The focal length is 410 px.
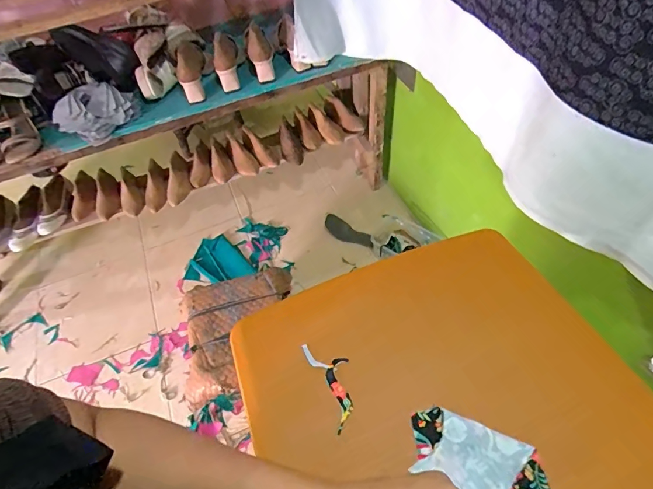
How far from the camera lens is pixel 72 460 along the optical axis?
22.5cm

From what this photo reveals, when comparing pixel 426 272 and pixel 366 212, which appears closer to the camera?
pixel 426 272

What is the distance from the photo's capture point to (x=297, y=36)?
1.01m

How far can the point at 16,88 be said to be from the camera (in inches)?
40.49

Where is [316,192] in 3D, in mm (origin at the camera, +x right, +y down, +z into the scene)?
(-40, -215, 1666)

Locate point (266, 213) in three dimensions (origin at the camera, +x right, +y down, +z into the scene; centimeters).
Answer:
(-23.7, -12.0, 159.2)

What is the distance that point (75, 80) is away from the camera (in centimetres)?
107.8

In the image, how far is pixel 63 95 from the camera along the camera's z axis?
103.0cm

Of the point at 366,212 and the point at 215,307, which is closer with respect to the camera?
the point at 215,307

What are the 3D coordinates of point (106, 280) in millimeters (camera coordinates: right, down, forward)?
(-808, 134, 1490)

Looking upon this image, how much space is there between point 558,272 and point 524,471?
52.1 cm

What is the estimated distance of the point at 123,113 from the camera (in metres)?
1.04

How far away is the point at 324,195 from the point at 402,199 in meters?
0.32

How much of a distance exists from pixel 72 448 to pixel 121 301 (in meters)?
1.35

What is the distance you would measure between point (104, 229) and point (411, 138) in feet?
4.00

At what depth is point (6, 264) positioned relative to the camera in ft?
5.13

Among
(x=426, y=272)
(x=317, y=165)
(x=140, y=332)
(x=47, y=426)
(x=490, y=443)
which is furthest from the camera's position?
(x=317, y=165)

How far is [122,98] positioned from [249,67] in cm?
33.9

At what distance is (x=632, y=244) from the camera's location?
0.68m

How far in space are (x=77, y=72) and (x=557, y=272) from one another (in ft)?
4.16

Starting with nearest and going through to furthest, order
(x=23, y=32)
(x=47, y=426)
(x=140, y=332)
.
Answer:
(x=47, y=426), (x=23, y=32), (x=140, y=332)

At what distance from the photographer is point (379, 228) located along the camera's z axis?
1518 millimetres
